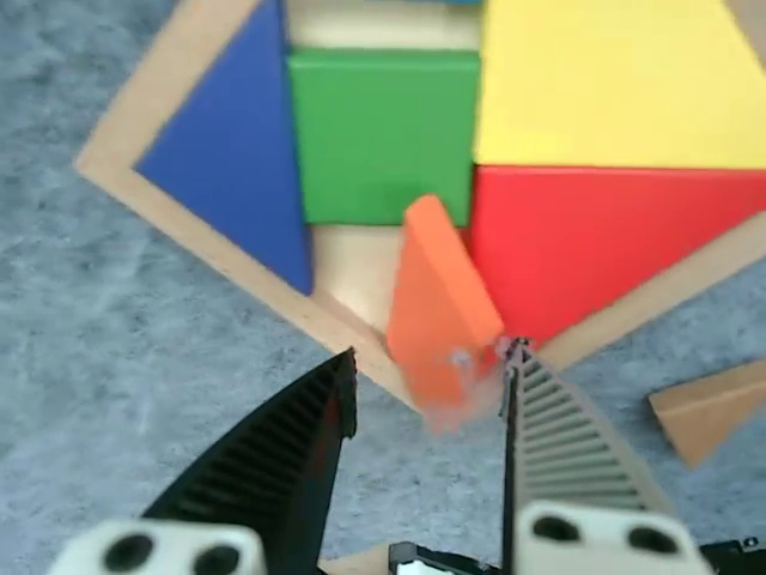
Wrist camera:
Question: Does the green square @ [384, 116] stretch wider than 0.019 metres?
A. Yes B. No
Answer: A. Yes

Question: Estimate the distance that separates the red triangle @ [565, 238] and the blue triangle @ [222, 156].
A. 0.036 metres B. 0.076 metres
Answer: B. 0.076 metres

